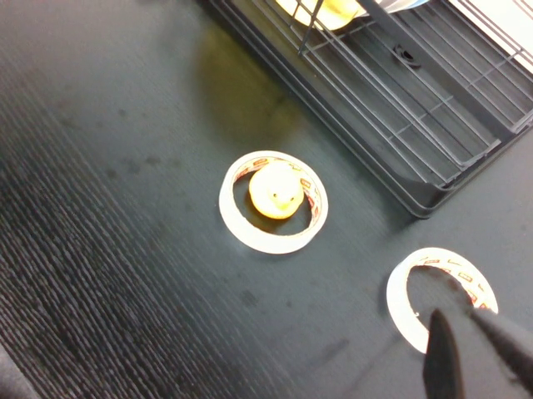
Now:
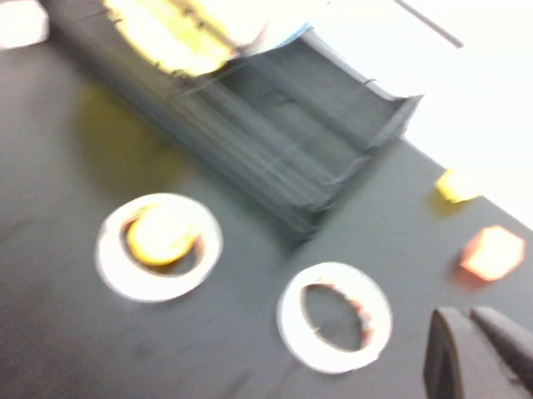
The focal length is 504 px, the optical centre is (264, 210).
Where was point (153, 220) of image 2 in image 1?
[268, 178]
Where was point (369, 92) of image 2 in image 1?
[517, 65]
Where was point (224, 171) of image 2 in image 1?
[343, 136]
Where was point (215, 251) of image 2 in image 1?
[324, 215]
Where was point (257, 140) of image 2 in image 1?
[383, 107]
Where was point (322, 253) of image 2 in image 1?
[434, 236]
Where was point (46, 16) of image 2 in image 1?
out of view
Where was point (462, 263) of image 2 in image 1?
out of view
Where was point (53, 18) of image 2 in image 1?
out of view
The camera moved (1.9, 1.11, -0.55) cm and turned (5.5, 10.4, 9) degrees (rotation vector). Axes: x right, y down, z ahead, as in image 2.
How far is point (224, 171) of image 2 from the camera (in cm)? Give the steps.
Same point in image 1: (343, 136)
Lens distortion: small
Without the rotation = (343, 136) rotated by (-5.5, -10.4, -9) degrees = (242, 181)
Disparity in x = 242 - 224 = 18 px
Pixels from centre = 242 - 264 = -22 px
Depth = (focal length * move right - pixels from centre * move ahead) / disparity = (504 * 1.9 - (-22) * (-0.55)) / 18 = (957.6 - 12.1) / 18 = 945.5 / 18 = 52.5 cm
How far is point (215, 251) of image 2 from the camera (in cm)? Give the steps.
Same point in image 1: (324, 215)
Lens distortion: small
Without the rotation = (324, 215) rotated by (-5.5, -10.4, -9) degrees = (236, 261)
Disparity in x = 236 - 215 = 21 px
Pixels from centre = 236 - 264 = -28 px
Depth = (focal length * move right - pixels from centre * move ahead) / disparity = (504 * 1.9 - (-28) * (-0.55)) / 21 = (957.6 - 15.4) / 21 = 942.2 / 21 = 44.9 cm
